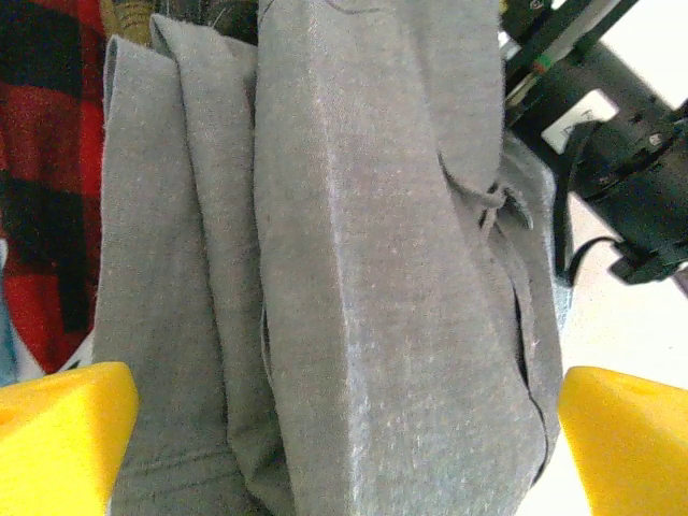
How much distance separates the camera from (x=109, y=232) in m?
0.111

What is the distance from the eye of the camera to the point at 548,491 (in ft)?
1.518

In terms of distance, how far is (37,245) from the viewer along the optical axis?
0.485 feet

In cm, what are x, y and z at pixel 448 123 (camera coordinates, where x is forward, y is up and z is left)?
(16.0, 5.1, -4.1)

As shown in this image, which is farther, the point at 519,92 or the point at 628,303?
the point at 628,303

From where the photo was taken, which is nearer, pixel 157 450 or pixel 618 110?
pixel 157 450

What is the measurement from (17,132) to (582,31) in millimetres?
226

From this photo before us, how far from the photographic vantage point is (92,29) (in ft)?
0.545

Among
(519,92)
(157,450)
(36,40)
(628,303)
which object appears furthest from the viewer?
(628,303)

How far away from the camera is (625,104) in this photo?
186mm

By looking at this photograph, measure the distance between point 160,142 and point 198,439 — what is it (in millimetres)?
86

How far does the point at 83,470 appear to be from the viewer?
0.078 meters

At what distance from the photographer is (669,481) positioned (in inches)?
2.54

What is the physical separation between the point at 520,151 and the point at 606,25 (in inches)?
2.45

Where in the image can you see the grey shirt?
(366,269)

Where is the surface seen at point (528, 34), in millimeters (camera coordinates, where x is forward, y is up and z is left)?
(190, 101, -85)

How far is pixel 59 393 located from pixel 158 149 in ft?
0.234

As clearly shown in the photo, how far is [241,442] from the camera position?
0.378ft
